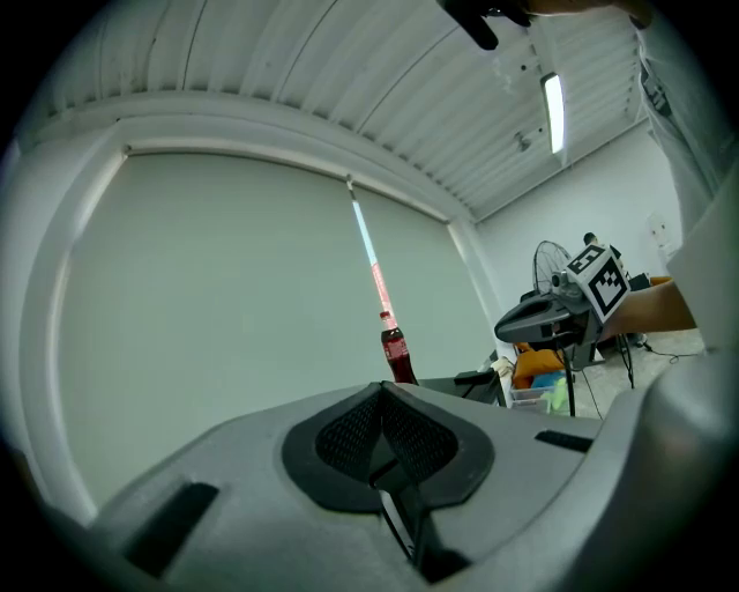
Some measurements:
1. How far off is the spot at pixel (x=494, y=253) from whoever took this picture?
Depth: 2.69 m.
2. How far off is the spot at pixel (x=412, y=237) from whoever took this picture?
Depth: 1.66 m.
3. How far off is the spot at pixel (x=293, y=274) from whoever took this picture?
Depth: 0.81 m.
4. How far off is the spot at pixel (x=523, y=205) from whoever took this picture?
Depth: 2.29 m.
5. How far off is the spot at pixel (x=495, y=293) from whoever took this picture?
Depth: 2.13 m.
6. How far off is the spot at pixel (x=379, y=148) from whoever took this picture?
Depth: 1.40 m.
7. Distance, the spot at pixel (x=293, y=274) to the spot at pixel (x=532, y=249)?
~3.41 m
